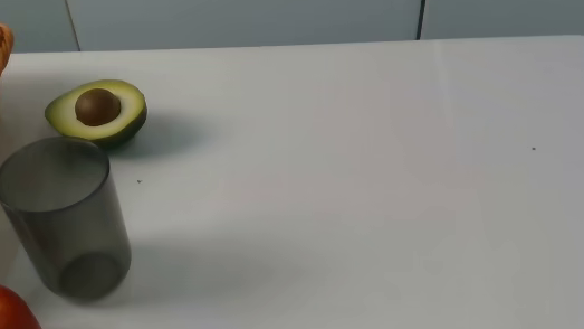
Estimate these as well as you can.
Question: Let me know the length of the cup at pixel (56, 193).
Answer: Roughly 111 mm.

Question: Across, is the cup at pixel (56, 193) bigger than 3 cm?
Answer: yep

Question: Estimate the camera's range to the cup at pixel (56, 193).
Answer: 415 mm, roughly.

